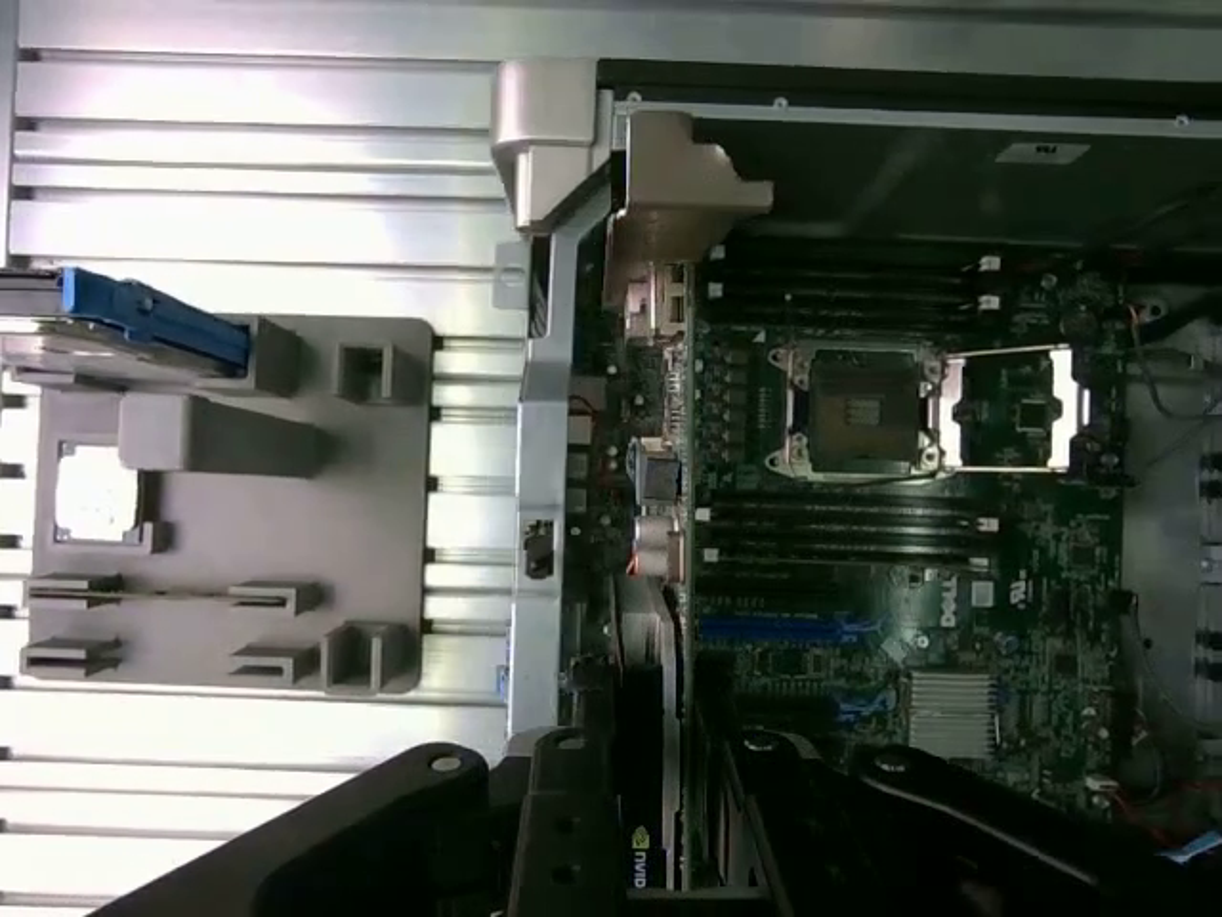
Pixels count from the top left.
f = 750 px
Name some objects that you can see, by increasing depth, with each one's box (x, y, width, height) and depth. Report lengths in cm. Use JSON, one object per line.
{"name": "silver heatsink", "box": [909, 671, 86, 89], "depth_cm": 39.0}
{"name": "green computer motherboard", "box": [682, 239, 450, 575], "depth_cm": 39.6}
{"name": "silver CPU chip", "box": [55, 443, 84, 101], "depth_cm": 39.8}

